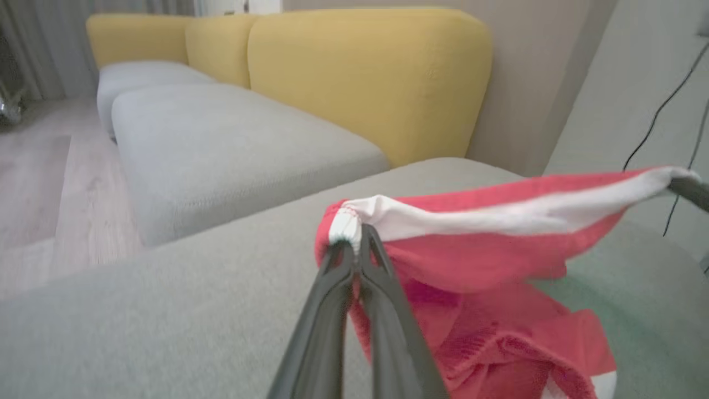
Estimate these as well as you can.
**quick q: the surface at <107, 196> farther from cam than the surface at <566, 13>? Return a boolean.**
true

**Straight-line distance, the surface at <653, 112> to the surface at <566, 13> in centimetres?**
38.8

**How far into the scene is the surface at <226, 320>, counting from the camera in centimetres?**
22.2

